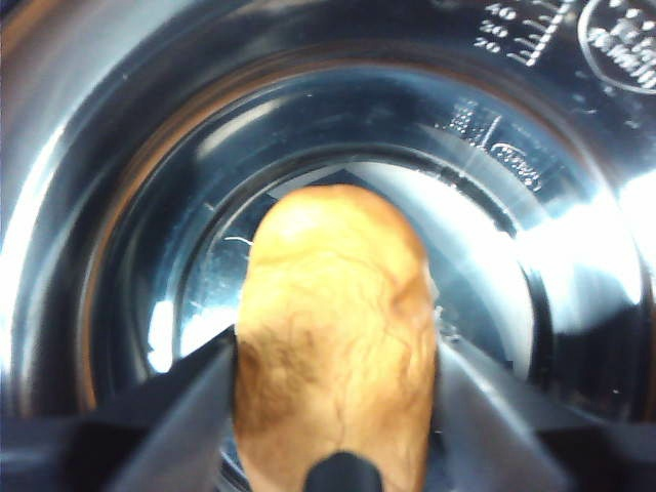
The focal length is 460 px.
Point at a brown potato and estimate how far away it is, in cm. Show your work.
Location: (335, 332)
Endpoints: (335, 186), (335, 451)
Span in the image = 451 - 186 = 265 px
Actual span ≈ 6.4 cm
Depth = focal length × actual span / span in the image = 460 × 6.4 / 265 = 11.1 cm
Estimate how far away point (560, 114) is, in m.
0.135
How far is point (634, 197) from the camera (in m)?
0.135
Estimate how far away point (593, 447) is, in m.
0.073
